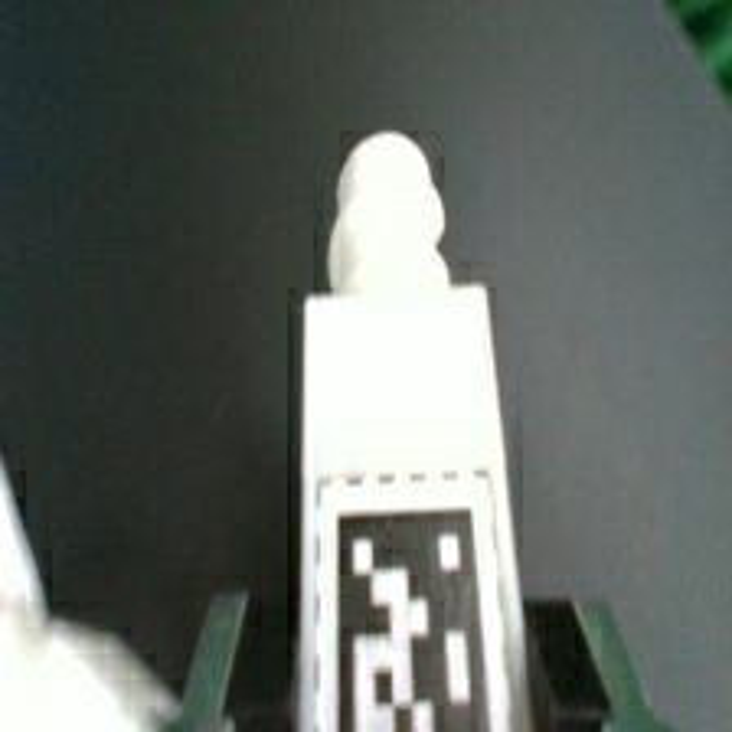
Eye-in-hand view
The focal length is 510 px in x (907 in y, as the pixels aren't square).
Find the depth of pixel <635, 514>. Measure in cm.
Estimated at 15.9 centimetres.
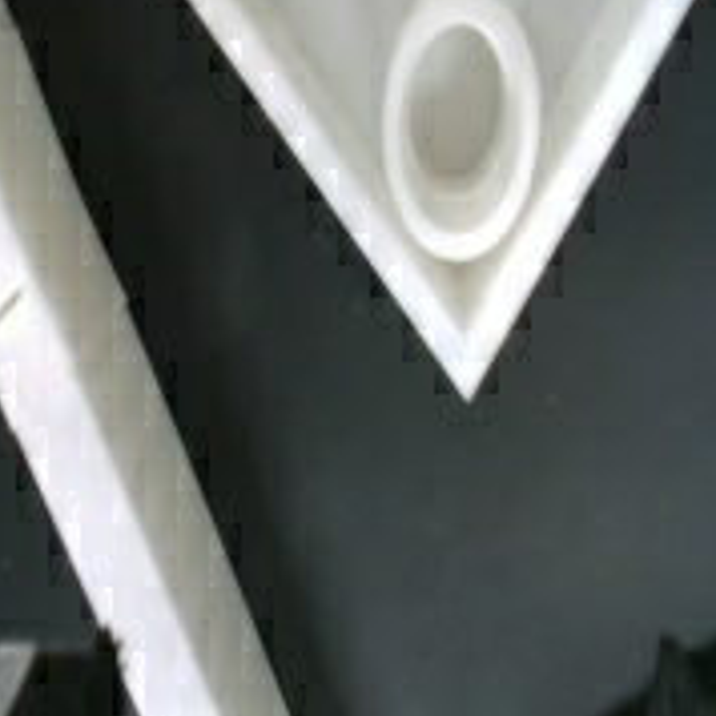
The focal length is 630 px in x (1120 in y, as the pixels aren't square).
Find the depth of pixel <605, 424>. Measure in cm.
Estimated at 17.2 centimetres.
